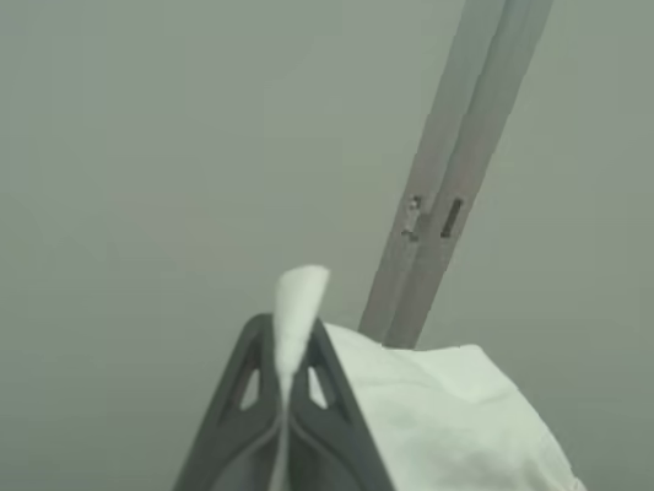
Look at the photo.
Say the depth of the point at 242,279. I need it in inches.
18.6 inches or so.
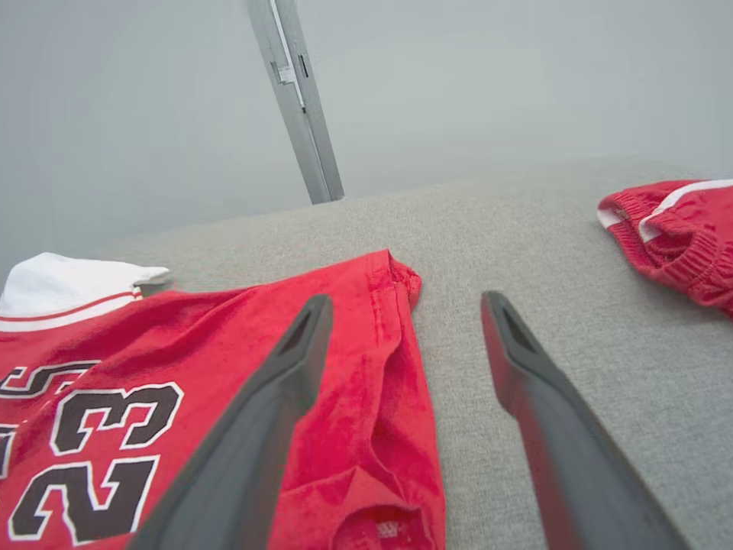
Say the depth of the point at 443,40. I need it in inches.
24.6 inches or so.
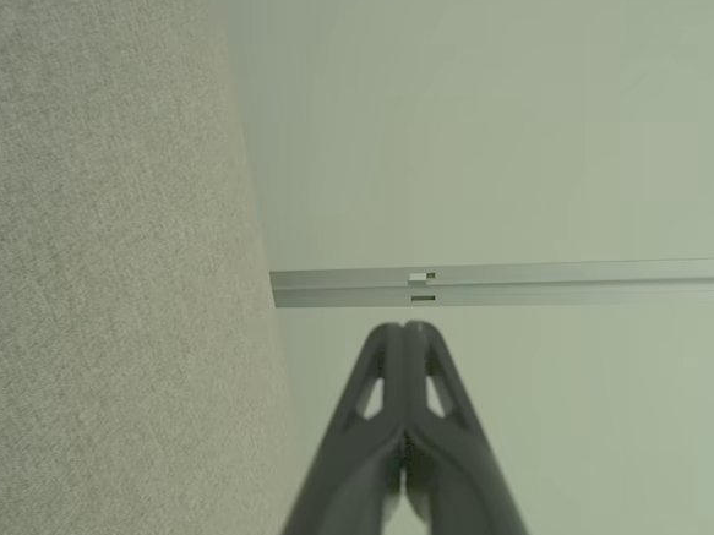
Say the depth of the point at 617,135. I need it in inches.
29.1 inches or so.
